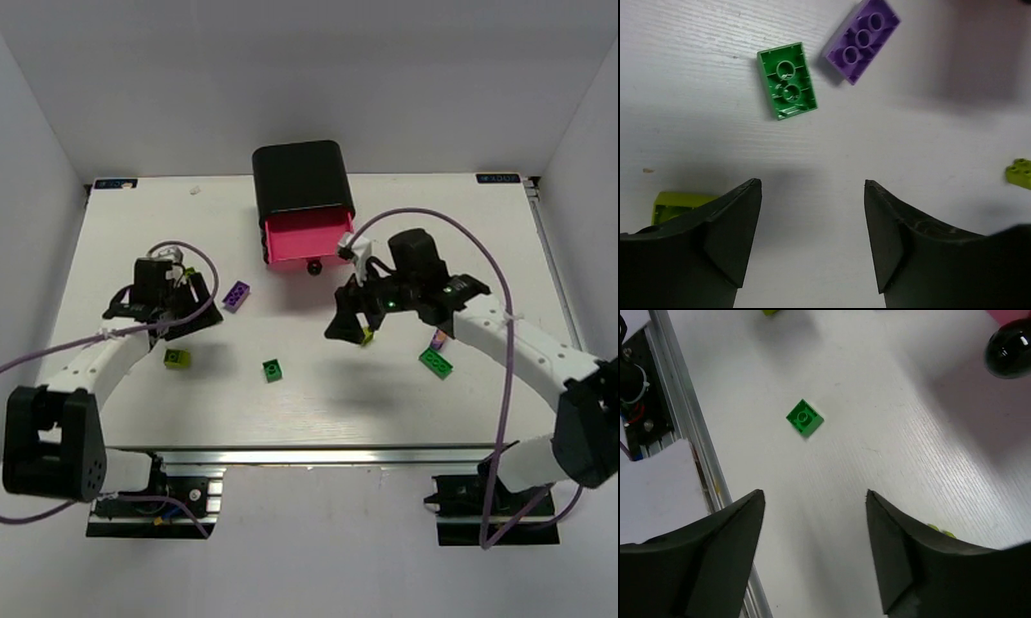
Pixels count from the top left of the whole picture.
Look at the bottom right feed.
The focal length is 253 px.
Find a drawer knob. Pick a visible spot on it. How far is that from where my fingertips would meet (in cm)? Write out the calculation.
Where the fingertips would meet: pixel (815, 496), depth ≈ 14.9 cm
Drawer knob: pixel (1008, 351), depth ≈ 14.2 cm
Ahead = object depth - fingertip depth = 14.2 - 14.9 = -0.7 cm
Right of the fingertips ≈ 11.1 cm
Down from the fingertips ≈ -8.3 cm
Straight-line distance = √(ahead² + right² + down²) = √((-0.7)² + 11.1² + (-8.3)²) = 13.9 cm
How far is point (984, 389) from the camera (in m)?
0.26
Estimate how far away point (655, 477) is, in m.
0.40
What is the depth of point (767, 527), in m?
0.33
